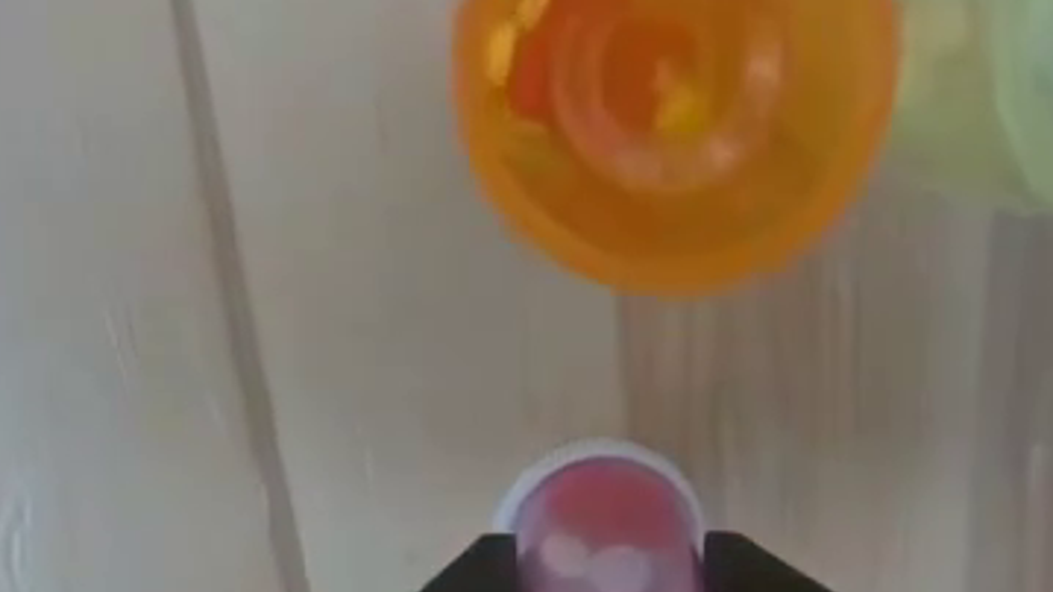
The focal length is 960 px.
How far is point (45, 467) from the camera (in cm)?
12.1
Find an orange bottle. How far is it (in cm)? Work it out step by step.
Location: (676, 39)
Endpoints: (456, 83), (893, 83)
Apparent span = 893 − 456 = 437 px
Physical span ≈ 2.2 cm
Depth = focal length × physical span / apparent span = 960 × 2.2 / 437 = 4.8 cm
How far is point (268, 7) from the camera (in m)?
0.102
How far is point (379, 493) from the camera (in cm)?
12.2
